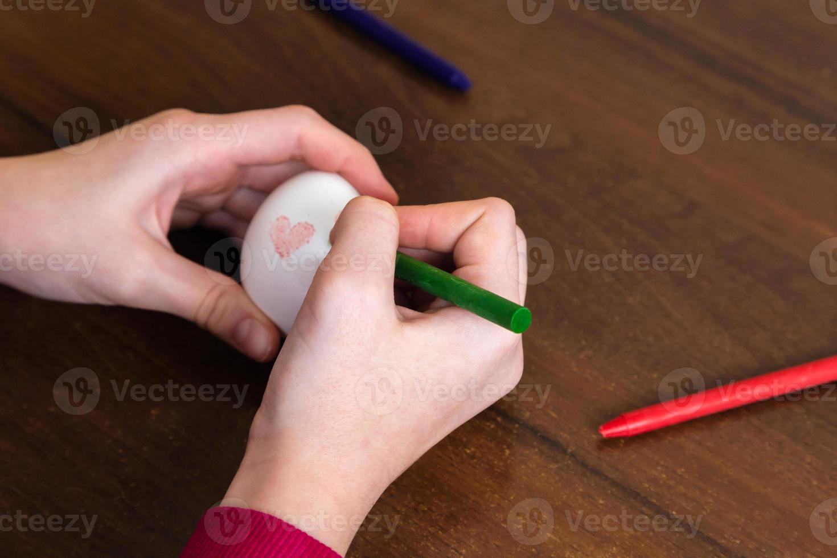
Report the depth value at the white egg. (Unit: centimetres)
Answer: The camera is 37.5 cm from the white egg.
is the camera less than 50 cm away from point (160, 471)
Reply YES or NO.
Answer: YES
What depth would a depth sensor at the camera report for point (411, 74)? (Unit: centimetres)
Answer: Depth: 46.9 cm.
